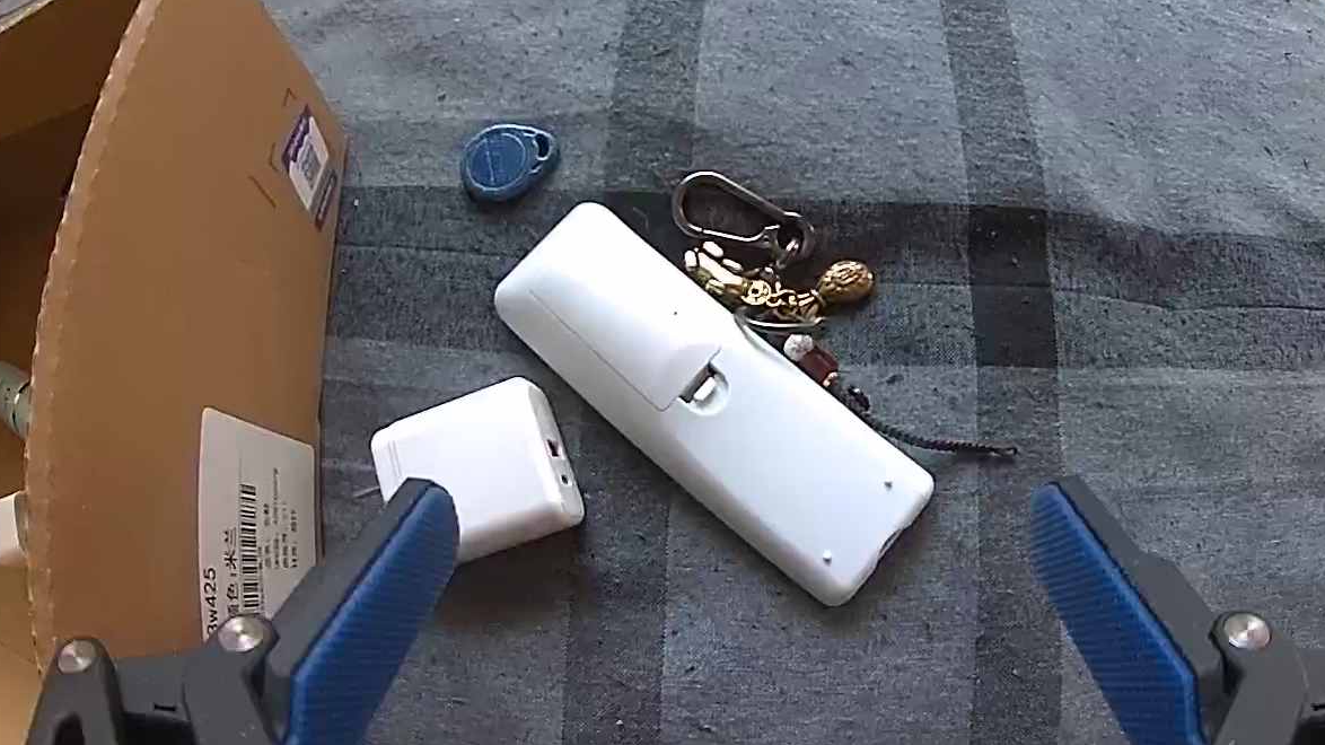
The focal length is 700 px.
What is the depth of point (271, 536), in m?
0.146
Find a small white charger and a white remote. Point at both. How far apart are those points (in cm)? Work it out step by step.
Small white charger: pixel (492, 446), depth: about 17.1 cm
White remote: pixel (705, 400), depth: about 18.5 cm
Difference in the image plane: about 5.7 cm
Depth difference = 18.5 - 17.1 = 1.4 cm
Straight-line distance = sqrt(difference in the image plane^2 + depth difference^2) = sqrt(5.7^2 + 1.4^2) = 5.9 cm
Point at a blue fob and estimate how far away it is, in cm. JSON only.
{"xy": [506, 160], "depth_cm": 21.4}
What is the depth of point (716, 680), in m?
0.170
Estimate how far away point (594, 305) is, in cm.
18.9
